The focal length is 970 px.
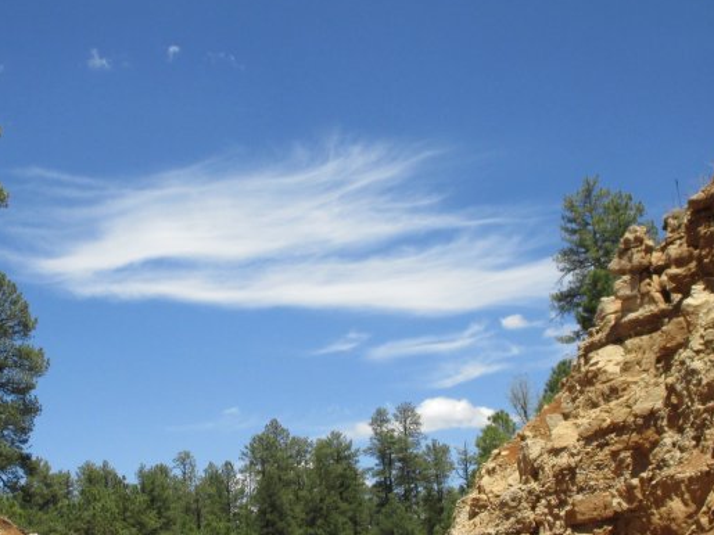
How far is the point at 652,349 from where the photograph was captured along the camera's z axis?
23.9 meters

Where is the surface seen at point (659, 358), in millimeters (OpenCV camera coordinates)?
(6884, 2110, 22697)

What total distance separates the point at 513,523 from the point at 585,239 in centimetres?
2724

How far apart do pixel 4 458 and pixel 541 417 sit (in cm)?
3034

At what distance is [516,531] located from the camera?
24903 millimetres

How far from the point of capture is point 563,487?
76.8 feet

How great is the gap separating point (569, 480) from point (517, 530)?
2.46 m

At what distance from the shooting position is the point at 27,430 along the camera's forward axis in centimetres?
4960

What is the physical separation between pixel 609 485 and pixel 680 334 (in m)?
3.72

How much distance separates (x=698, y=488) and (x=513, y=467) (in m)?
12.0

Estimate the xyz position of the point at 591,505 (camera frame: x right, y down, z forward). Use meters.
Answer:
(5.26, 5.38, 22.01)

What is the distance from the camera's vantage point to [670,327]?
73.8 ft

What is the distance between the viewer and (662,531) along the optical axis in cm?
1836

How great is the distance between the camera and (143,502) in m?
76.1

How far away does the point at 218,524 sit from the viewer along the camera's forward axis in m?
67.9

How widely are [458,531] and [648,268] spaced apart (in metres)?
10.5

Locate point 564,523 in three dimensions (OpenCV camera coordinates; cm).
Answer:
(484, 599, 2274)

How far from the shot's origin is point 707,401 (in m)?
18.4
